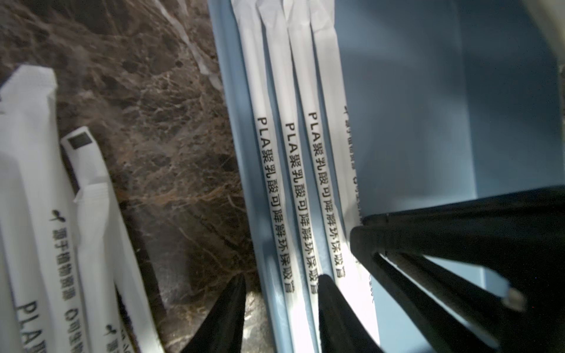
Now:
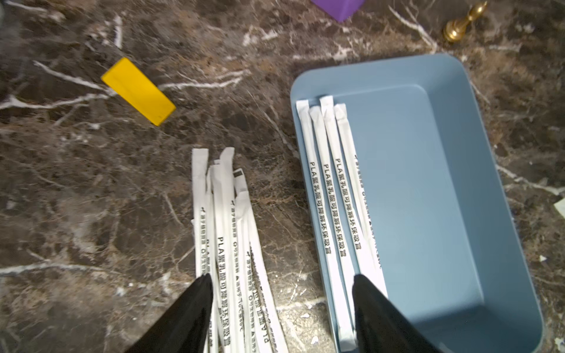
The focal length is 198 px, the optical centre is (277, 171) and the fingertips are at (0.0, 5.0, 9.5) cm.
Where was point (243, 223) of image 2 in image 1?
[95, 260]
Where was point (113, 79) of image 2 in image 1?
out of view
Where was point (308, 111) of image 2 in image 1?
[255, 4]
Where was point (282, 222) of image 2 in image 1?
[200, 241]
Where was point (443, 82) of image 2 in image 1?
out of view
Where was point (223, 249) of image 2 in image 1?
[40, 329]
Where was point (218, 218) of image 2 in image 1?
[13, 260]
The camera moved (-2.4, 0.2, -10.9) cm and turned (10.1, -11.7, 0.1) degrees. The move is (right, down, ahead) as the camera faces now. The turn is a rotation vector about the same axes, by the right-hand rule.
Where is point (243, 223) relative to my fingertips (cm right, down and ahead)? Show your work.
Match in image 1: (95, 260)
Lens distortion: small
Corrected for the turn = (95, 260) rotated by (-10.1, 11.7, -0.1) degrees = (147, 288)
Parallax in x = 147 - 243 = -96 px
Pixels from centre = 147 - 277 = -130 px
Depth = (focal length · move right - pixels from centre · move ahead) / parallax = (198 · (-2.4) - (-130) · (-10.9)) / (-96) = (-475.2 - 1417) / (-96) = -1892.2 / (-96) = 19.7 cm
Right of the camera ≈ -3.4 cm
Down from the camera ≈ 4.9 cm
From the fingertips = (right, down, depth) - fingertips = (-3.4, 4.9, 19.7) - (0.0, 5.0, 9.5) = (-3.4, -0.1, 10.2) cm
Is that point where the fingertips would close? no
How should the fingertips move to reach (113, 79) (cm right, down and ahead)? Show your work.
Match in image 1: out of view, so can't triangulate
Estimated depth ≈ 18.3 cm
Right of the camera ≈ -15.2 cm
Down from the camera ≈ -7.9 cm
From the fingertips = (right, down, depth) - fingertips = (-15.2, -7.9, 18.3) - (0.0, 5.0, 9.5) = (-15.2, -12.9, 8.8) cm
Is that point where the fingertips would close? no
